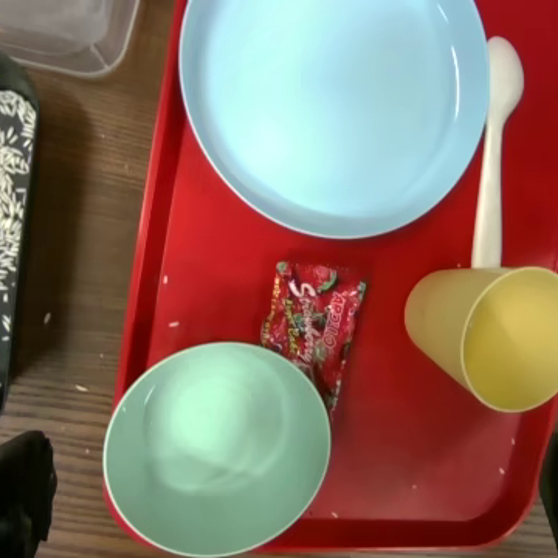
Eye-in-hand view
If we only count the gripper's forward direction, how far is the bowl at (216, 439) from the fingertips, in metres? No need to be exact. Approximately 0.16 metres.
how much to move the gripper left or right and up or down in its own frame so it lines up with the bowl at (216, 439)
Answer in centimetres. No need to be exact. 5 centimetres to the left and 15 centimetres down.
